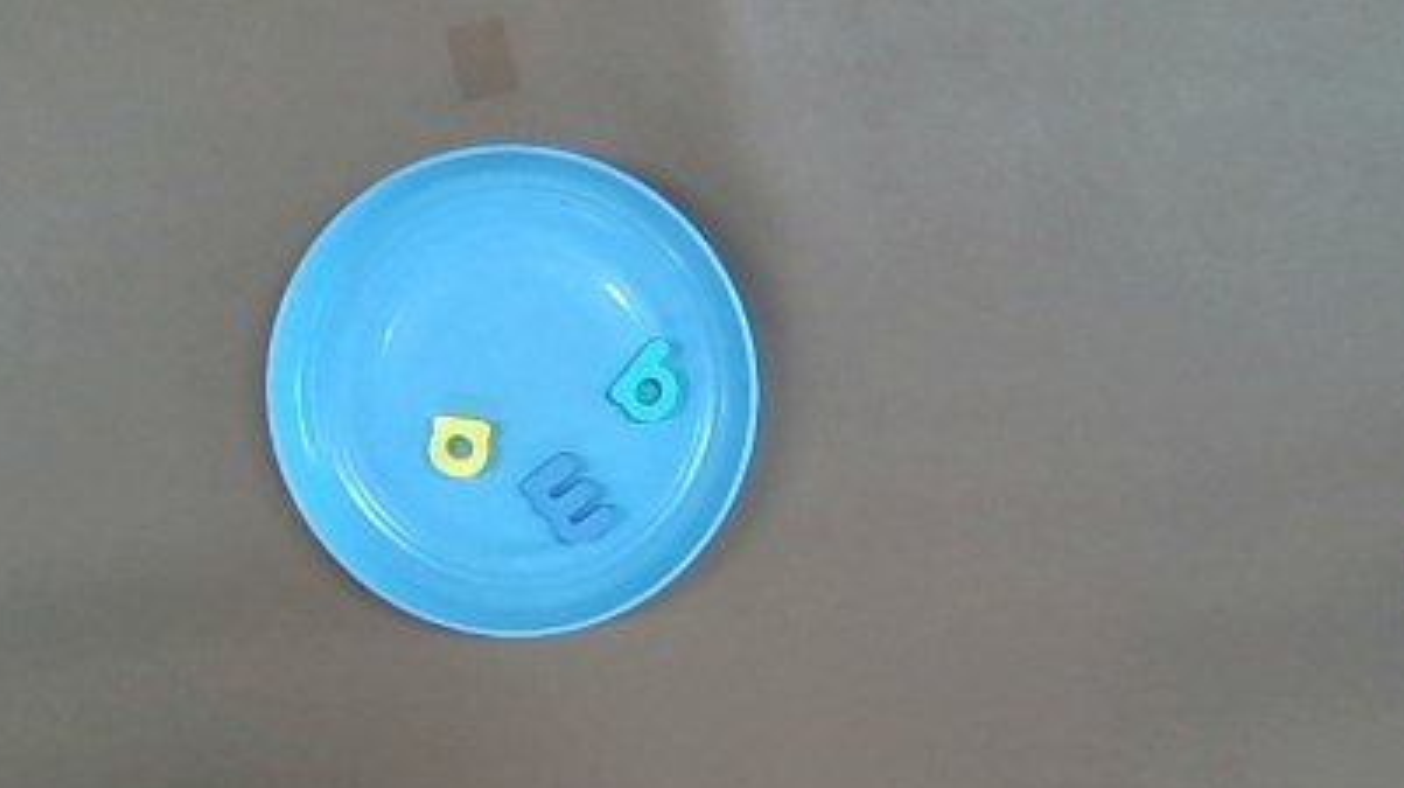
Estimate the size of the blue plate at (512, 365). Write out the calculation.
Real size ≈ 19.8 cm
Opposite edges: (267, 392), (758, 392)
Apparent size = 758 - 267 = 491 px
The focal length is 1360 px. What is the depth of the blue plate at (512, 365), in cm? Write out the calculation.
Distance = focal length × real size / apparent size = 1360 × 19.8 / 491 = 54.8 cm
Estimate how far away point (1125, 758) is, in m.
0.597
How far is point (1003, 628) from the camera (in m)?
0.587
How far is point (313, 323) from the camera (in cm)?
54.7
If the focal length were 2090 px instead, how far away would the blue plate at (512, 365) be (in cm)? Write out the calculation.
Distance = focal length × real size / apparent size = 2090 × 19.8 / 491 = 84.3 cm
